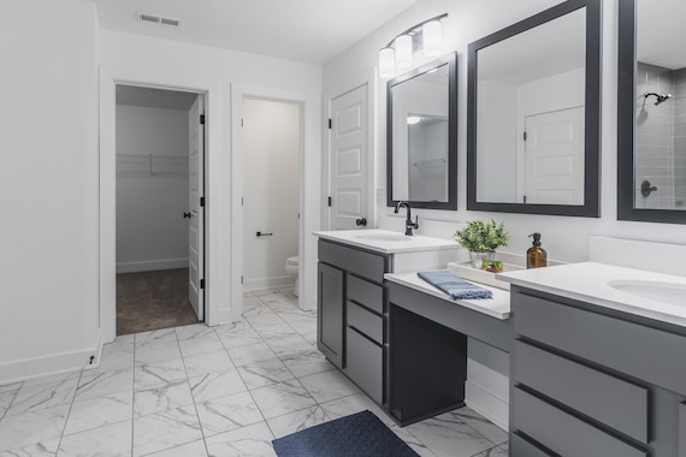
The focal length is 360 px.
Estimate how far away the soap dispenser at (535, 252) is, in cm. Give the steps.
Edges: (536, 232), (536, 268)
True span ≈ 15.5 cm
Apparent span = 268 − 232 = 36 px
Depth = focal length × true span ÷ apparent span = 360 × 15.5 ÷ 36 = 155.0 cm
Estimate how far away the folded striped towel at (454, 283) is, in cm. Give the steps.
Edges: (421, 271), (482, 299)
True span ≈ 28.3 cm
Apparent span = √((482 − 421)² + (299 − 271)²) = 67 px
Depth = focal length × true span ÷ apparent span = 360 × 28.3 ÷ 67 = 152.1 cm
